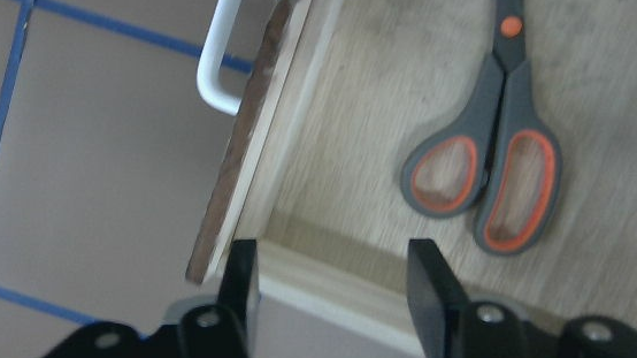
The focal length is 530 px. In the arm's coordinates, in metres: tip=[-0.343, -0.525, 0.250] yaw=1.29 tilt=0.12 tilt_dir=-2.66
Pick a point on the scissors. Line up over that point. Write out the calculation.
Scissors: at (496, 157)
Where the gripper would land: (333, 217)
Gap right in the image ≈ 0.083 m
Gap up in the image ≈ 0.034 m
Image right, in the arm's axes = (cos(yaw), sin(yaw)) = (cos(1.29), sin(1.29)) = (0.277, 0.961)
Image up, in the arm's axes = (-sin(yaw), cos(yaw)) = (-0.961, 0.277)
Move = gap right · image right + gap up · image up = 0.083 · (0.277, 0.961) + 0.034 · (-0.961, 0.277) = (-0.010, 0.089) m
Goal = tip + move = (-0.343, -0.525) + (-0.010, 0.089) = (-0.353, -0.436) m
Length of the move = √((-0.010)² + 0.089²) = 0.090 m
Already lined up (within 0.02 m)? 0.090 ≥ 0.02, so no
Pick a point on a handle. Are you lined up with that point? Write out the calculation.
Handle: at (515, 208)
Where the gripper would land: (333, 217)
Gap right in the image ≈ 0.095 m
Gap up in the image ≈ 0.007 m
Image right, in the arm's axes = (cos(yaw), sin(yaw)) = (cos(1.29), sin(1.29)) = (0.277, 0.961)
Image up, in the arm's axes = (-sin(yaw), cos(yaw)) = (-0.961, 0.277)
Move = gap right · image right + gap up · image up = 0.095 · (0.277, 0.961) + 0.007 · (-0.961, 0.277) = (0.020, 0.093) m
Goal = tip + move = (-0.343, -0.525) + (0.020, 0.093) = (-0.323, -0.432) m
Length of the move = √(0.020² + 0.093²) = 0.095 m
Lined up (within 0.02 m)? 0.095 ≥ 0.02, so no
